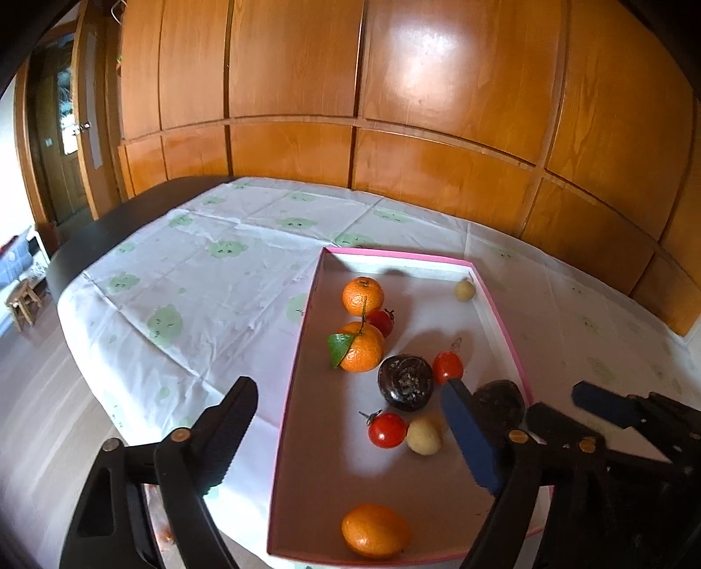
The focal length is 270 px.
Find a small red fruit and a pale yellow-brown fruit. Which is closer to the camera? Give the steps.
Small red fruit: pixel (380, 318), depth ≈ 23.1 cm
Pale yellow-brown fruit: pixel (424, 439), depth ≈ 15.5 cm
Depths: 15.5 < 23.1
Closer to the camera: pale yellow-brown fruit
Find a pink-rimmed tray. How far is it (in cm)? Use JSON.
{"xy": [329, 471], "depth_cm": 15.4}
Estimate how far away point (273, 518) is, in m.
0.108
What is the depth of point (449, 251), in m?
0.378
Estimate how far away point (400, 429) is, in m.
0.159
